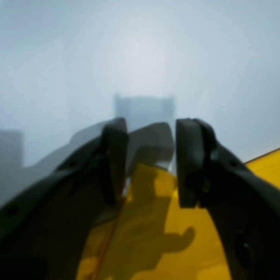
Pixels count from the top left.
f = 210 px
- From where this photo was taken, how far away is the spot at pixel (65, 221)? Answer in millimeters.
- 74mm
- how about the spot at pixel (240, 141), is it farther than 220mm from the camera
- No
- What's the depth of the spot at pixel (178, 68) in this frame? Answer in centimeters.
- 11.7cm
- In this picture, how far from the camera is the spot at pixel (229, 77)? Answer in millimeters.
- 124mm
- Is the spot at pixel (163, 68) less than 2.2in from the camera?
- No
